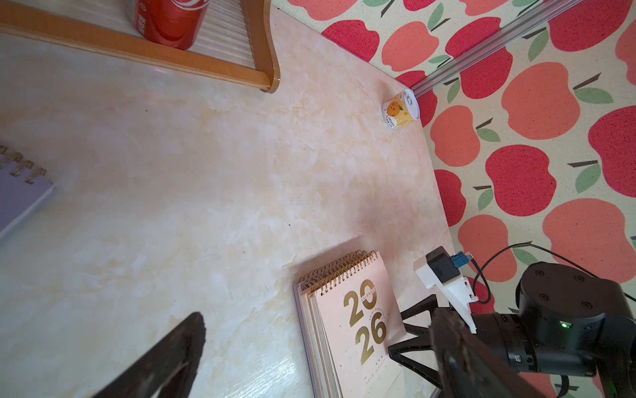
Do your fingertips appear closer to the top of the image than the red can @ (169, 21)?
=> No
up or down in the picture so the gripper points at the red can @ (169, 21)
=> Up
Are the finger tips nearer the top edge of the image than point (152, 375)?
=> Yes
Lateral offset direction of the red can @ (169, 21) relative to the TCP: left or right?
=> Left
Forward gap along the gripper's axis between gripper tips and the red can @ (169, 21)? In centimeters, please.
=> 19.5 cm
